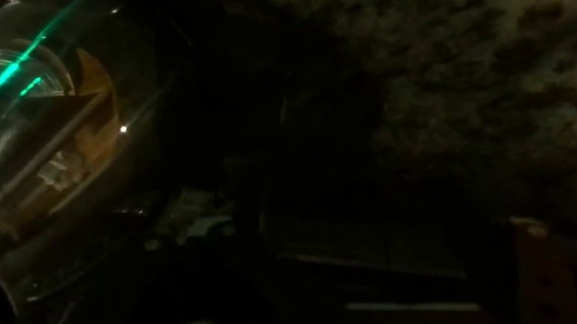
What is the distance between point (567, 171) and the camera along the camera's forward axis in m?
0.36

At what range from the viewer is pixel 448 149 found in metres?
0.35

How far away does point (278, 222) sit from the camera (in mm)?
352

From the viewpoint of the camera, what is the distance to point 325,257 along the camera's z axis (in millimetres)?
324

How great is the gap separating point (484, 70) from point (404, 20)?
65 mm

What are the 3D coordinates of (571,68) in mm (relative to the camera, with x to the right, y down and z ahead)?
(185, -62, 321)

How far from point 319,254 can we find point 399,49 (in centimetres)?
14.9

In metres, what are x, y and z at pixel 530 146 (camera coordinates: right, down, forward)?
(0.173, -0.011, 0.351)

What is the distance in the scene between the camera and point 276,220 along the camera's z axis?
35.3cm

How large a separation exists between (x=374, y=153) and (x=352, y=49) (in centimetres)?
8.3

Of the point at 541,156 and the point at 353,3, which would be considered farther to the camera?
the point at 541,156

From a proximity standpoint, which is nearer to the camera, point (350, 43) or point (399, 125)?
point (350, 43)

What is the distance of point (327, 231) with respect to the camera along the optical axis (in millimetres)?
347

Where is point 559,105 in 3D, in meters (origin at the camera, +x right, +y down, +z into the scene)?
(0.185, -0.039, 0.335)

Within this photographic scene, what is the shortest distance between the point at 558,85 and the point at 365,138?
0.13 metres

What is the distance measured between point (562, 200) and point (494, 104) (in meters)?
0.10

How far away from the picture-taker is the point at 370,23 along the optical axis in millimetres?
311

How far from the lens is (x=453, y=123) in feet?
1.13

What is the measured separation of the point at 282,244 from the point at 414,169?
117 mm

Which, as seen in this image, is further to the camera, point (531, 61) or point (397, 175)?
point (397, 175)

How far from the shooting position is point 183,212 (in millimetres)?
396
